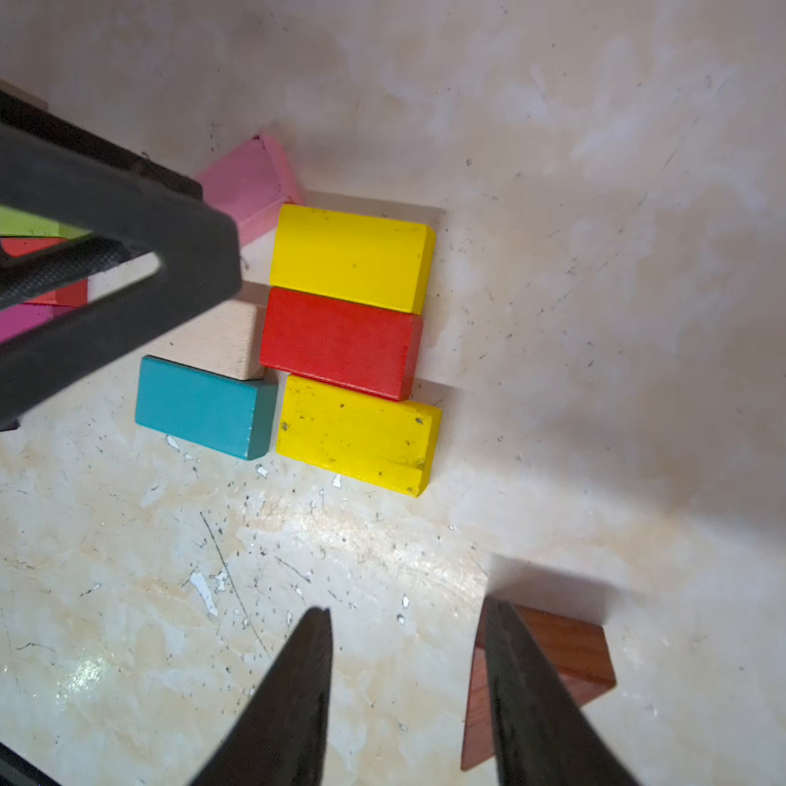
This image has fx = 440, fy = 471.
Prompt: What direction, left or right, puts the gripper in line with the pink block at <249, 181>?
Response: Left

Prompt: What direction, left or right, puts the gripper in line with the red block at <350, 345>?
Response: Left

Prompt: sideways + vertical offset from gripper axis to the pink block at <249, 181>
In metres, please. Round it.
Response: 0.07 metres to the left; 0.07 metres up

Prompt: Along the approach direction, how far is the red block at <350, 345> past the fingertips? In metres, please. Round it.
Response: About 0.09 metres

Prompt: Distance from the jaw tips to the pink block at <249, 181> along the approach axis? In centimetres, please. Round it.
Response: About 13 centimetres

